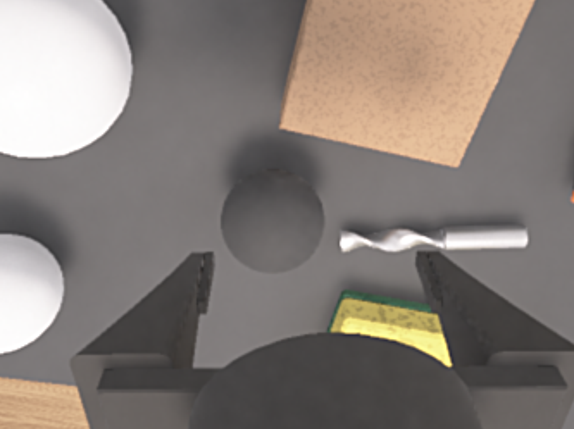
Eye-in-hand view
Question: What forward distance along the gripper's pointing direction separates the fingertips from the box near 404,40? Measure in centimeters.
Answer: Roughly 6 centimeters.

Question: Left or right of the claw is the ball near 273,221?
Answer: Left.

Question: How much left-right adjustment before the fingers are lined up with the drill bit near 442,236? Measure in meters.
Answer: 0.07 meters right.

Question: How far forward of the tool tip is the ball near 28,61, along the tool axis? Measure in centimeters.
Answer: Roughly 3 centimeters.

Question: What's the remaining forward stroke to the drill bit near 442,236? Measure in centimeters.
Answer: Roughly 8 centimeters.

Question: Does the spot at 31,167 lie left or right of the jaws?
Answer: Left.

